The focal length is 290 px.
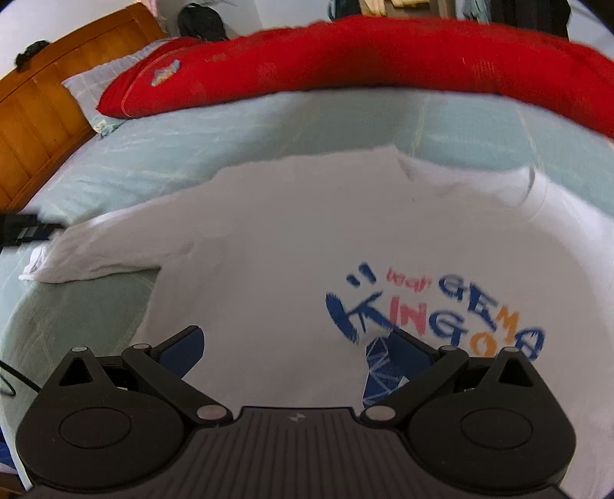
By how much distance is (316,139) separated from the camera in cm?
33.9

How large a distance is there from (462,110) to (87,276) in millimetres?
548

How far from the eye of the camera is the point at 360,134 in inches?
12.71

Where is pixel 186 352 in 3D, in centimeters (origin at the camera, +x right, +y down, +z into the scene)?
(-4.8, 3.7, 11.0)

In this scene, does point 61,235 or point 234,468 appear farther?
point 61,235

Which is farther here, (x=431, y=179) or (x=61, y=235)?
(x=61, y=235)

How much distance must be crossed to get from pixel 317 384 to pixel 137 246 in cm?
24.2

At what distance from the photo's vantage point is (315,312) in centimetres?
18.1

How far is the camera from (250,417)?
5.5 cm

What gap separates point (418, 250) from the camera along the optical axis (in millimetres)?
190

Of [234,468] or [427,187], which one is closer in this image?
[234,468]

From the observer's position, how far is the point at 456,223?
197 millimetres

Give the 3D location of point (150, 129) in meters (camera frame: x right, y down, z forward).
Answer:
(-0.383, -0.345, 0.598)

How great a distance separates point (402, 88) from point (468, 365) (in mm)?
479

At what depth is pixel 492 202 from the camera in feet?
0.659

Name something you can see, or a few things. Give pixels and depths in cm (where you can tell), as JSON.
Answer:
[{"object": "wooden headboard", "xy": [35, 111]}, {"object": "long red cushion", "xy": [345, 58], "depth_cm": 38.8}, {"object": "printed lettering", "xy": [434, 311], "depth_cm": 16.0}, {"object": "shirt", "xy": [292, 246], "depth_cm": 22.1}, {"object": "pale green sheet", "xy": [161, 154], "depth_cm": 45.1}]

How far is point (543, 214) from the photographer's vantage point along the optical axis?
0.582ft

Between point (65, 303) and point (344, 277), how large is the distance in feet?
1.078
